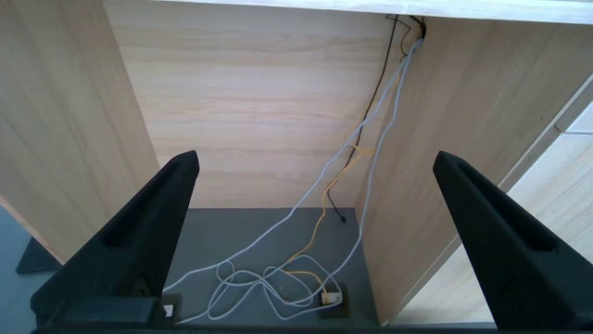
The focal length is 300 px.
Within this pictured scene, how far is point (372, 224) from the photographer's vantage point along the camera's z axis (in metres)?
1.04

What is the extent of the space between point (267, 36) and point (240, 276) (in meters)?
0.73

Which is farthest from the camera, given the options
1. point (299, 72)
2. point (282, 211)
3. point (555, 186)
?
point (282, 211)

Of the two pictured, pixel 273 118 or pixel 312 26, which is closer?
pixel 312 26

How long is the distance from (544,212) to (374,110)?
1.615 ft

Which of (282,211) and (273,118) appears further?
(282,211)

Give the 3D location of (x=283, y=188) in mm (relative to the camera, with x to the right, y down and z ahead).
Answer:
(-37, 38, 1139)

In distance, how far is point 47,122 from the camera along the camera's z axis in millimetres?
534

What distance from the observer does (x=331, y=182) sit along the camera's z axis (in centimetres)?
112.4

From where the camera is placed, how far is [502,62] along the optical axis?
49.4 cm

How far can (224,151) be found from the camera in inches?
39.37

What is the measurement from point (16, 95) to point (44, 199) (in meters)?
0.17

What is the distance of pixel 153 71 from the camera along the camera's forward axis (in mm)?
796

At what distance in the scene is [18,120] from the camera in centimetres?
47.6

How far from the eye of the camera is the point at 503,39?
492mm

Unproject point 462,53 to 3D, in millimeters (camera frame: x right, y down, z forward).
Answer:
(318, -237, 588)

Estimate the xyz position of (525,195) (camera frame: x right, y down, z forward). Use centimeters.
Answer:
(36.1, 2.5, 49.0)

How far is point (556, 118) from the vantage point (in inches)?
16.08

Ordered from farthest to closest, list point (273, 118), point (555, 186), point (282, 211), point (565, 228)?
1. point (282, 211)
2. point (273, 118)
3. point (565, 228)
4. point (555, 186)

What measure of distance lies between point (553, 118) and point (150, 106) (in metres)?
0.87

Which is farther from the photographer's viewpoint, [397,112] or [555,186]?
[397,112]

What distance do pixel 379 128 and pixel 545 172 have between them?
20.96 inches

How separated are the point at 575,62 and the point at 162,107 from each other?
86.1 centimetres
